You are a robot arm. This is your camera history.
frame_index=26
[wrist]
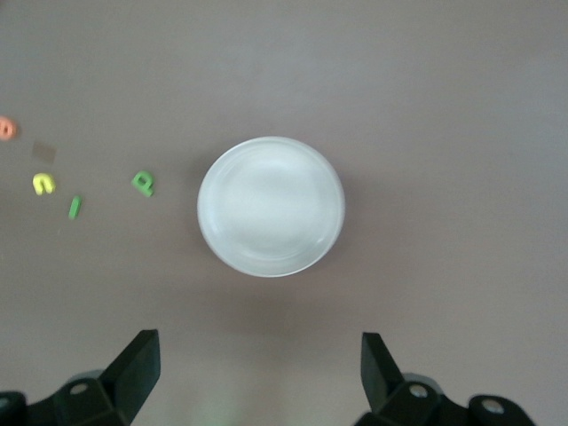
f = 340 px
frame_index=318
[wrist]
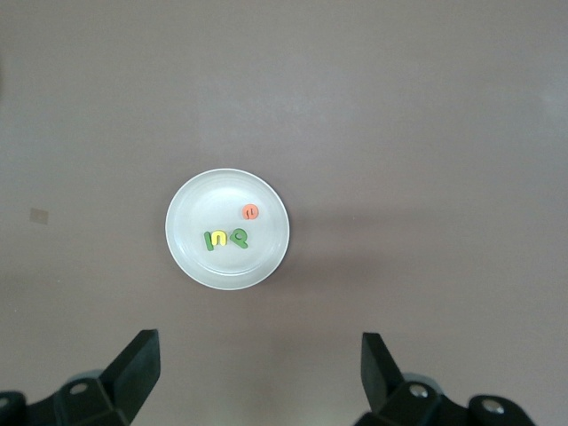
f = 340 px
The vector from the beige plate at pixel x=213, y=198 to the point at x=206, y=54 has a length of 22.5cm.
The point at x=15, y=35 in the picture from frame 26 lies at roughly 43.2cm from the camera.
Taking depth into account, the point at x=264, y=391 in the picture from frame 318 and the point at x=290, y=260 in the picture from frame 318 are 25.1cm apart.
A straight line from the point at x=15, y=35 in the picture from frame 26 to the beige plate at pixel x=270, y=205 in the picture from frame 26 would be 38.9cm long.
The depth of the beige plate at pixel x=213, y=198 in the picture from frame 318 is 56.2cm.
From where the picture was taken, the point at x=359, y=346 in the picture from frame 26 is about 55.6cm away.
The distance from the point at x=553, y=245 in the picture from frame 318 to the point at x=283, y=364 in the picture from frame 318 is 50.3cm.
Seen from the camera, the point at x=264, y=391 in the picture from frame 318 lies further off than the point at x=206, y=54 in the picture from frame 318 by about 8.9cm.
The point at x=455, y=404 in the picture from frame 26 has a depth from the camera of 10.7cm.
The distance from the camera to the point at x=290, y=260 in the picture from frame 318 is 58.0cm.
